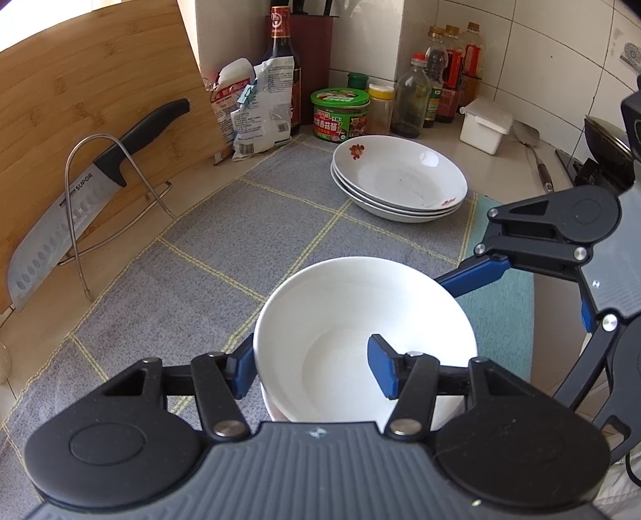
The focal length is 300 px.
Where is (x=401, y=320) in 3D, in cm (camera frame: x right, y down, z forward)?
(4.8, 3.6, 17.2)

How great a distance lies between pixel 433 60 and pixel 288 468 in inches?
26.76

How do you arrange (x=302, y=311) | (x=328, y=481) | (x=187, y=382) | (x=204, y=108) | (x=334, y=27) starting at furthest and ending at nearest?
(x=334, y=27) → (x=204, y=108) → (x=302, y=311) → (x=187, y=382) → (x=328, y=481)

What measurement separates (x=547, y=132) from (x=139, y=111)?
3.430 ft

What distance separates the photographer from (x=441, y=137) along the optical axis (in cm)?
57.3

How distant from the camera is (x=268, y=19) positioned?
391 millimetres

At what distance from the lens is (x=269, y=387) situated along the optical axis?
0.115m

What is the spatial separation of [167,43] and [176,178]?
208 mm

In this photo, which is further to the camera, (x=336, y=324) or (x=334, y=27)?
(x=334, y=27)

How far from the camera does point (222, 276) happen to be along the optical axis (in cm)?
28.6

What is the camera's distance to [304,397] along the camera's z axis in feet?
0.454

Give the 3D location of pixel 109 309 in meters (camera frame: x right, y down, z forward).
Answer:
(-0.211, 0.048, 0.245)

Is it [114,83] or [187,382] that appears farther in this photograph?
[114,83]

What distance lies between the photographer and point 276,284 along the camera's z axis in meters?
0.284

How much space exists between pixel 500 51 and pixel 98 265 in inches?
42.27

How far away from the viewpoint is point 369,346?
5.59 inches

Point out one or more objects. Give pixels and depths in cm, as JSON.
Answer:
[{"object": "grey cloth", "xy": [200, 248], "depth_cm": 31.1}, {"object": "top bowl", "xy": [361, 305], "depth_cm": 17.6}]

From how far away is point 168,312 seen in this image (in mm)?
252
